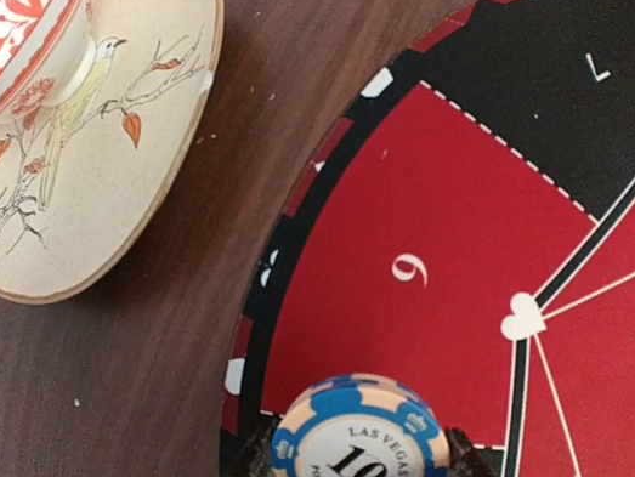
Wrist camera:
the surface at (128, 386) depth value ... 16 cm
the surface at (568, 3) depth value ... 14 cm
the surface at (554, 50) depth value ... 14 cm
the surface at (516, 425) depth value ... 12 cm
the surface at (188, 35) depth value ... 18 cm
